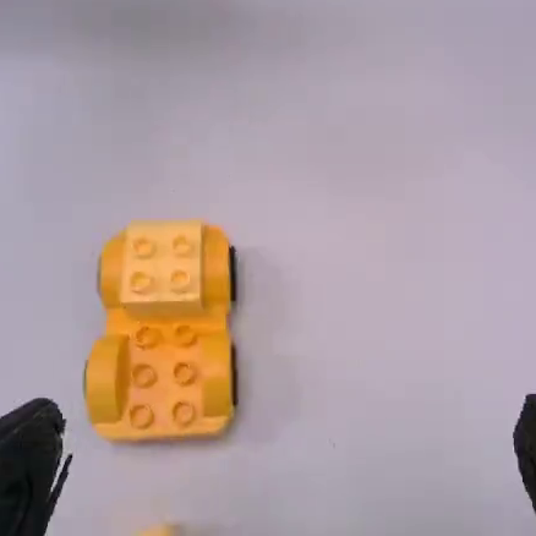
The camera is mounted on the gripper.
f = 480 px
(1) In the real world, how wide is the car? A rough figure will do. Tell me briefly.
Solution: 5 cm
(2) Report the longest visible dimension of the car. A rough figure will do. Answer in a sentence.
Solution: I make the car about 9 cm.
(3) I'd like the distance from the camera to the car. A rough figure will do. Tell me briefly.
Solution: 19 cm, roughly.
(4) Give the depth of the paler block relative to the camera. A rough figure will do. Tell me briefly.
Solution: Depth: 19 cm.
